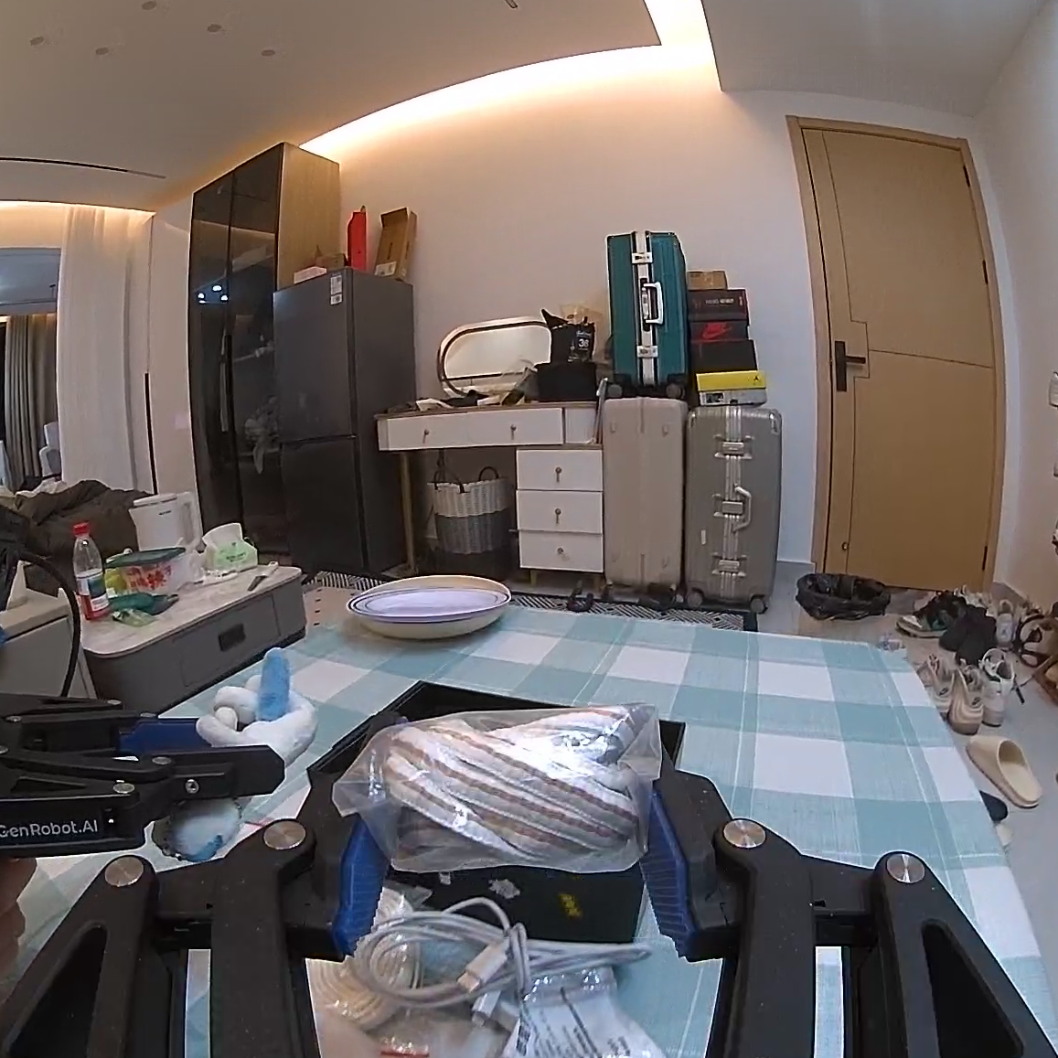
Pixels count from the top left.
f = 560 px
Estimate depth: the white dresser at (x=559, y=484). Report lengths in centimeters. Roughly 211 cm from the viewpoint.
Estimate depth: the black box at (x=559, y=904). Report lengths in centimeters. Roughly 23 cm from the viewpoint.
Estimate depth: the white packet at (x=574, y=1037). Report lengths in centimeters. Roughly 17 cm from the viewpoint.
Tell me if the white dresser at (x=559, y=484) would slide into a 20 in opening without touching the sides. yes
